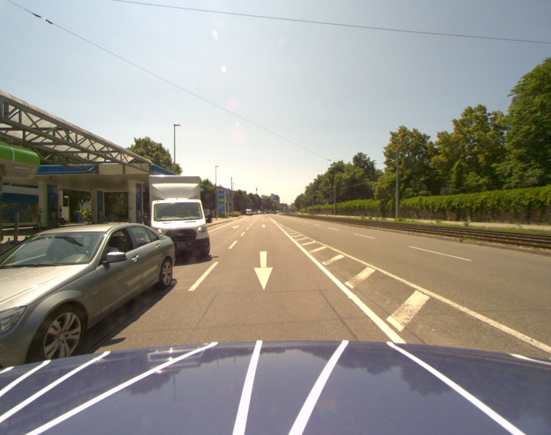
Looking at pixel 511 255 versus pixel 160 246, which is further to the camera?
pixel 511 255

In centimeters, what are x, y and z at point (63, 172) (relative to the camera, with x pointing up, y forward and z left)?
(366, 1966, 1738)

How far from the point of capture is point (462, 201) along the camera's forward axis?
2783 cm

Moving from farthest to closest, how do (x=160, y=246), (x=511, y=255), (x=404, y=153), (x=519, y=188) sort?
(x=404, y=153) → (x=519, y=188) → (x=511, y=255) → (x=160, y=246)

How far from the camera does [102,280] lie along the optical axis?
10.7 ft

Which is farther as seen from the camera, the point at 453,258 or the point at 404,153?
the point at 404,153

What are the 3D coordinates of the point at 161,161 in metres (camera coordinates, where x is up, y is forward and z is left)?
(10.38, 46.08, 21.49)

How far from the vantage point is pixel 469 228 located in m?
20.5

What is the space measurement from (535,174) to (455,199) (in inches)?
289

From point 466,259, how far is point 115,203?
62.1 m

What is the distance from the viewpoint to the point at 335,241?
45.0 ft

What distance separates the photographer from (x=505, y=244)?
39.0 ft

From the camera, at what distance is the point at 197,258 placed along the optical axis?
30.8 ft

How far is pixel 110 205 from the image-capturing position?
50.2 meters

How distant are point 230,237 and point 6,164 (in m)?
11.1

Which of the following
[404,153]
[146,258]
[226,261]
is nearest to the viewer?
[146,258]

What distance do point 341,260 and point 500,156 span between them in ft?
137

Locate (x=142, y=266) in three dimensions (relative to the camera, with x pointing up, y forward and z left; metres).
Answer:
(-0.85, 4.26, 2.32)

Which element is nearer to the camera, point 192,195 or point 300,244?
point 192,195

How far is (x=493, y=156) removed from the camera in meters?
33.0

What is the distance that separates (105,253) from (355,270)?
5889 millimetres

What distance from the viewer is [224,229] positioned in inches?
959

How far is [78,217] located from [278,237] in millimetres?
35681
